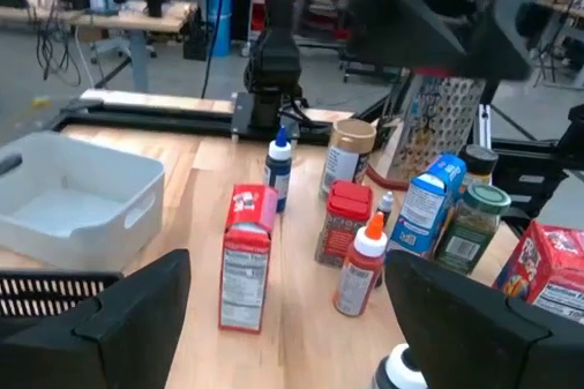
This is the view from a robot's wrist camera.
Relative to the gripper's current aim, how far over and up or down is the white lid at (406, 379), in meters?
Answer: right by 0.084 metres, down by 0.129 metres
What lateral offset do the fingertips have to make up to be aligned with the narrow red carton at (252, 210), in meters?
Answer: left by 0.015 metres
What's the camera depth reading for the narrow red carton at (252, 210), in meters?
Answer: 0.303 metres
Identify whether the jar at (483, 204) is left or right of the gripper in the image.
Answer: right
Robot self-check: advance 0.38 metres in gripper direction; still short of the jar at (483, 204)? Write 1 for yes and 0 for no.
Answer: 0
